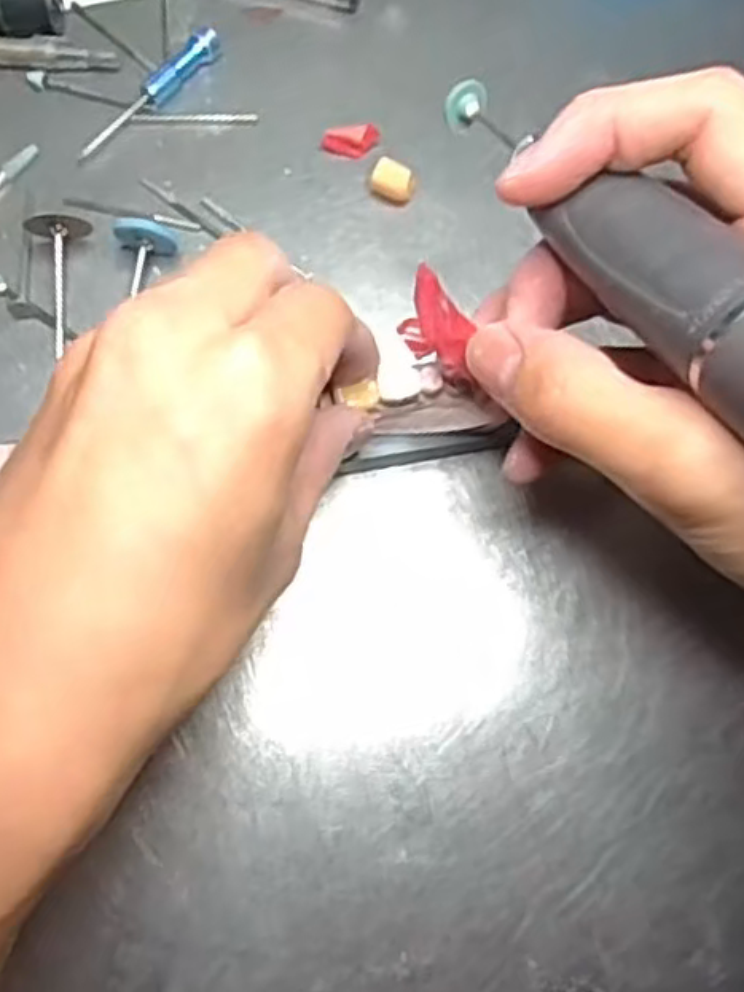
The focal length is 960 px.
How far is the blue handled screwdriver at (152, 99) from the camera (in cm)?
30.3
